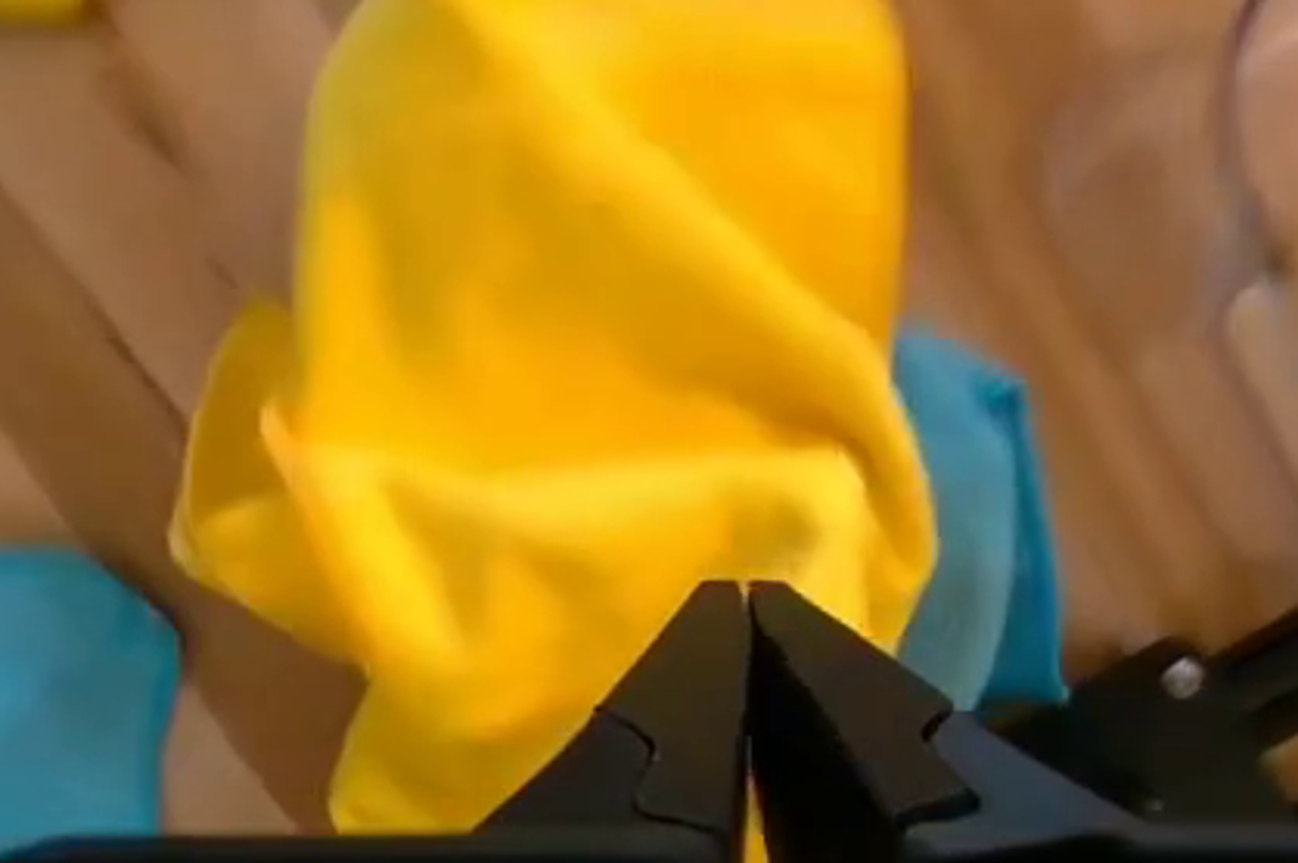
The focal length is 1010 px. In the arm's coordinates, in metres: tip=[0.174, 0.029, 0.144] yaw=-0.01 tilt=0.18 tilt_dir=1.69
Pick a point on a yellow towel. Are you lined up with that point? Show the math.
Yellow towel: pixel (579, 417)
Spot straight below the gripper: (722, 474)
Error right in the picture ≈ -0.028 m
Error up in the picture ≈ 0.009 m
Picture right, in the arm's axes = (cos(yaw), sin(yaw)) = (cos(-0.01), sin(-0.01)) = (1.000, -0.010)
Picture up, in the arm's axes = (-sin(yaw), cos(yaw)) = (0.010, 1.000)
Move = error right · picture right + error up · picture up = -0.028 · (1.000, -0.010) + 0.009 · (0.010, 1.000) = (-0.028, 0.009) m
New position = tip + move = (0.174, 0.029) + (-0.028, 0.009) = (0.146, 0.038) m
Length of the move = √((-0.028)² + 0.009²) = 0.029 m
Lined up (within 0.02 m)? 0.029 ≥ 0.02, so no
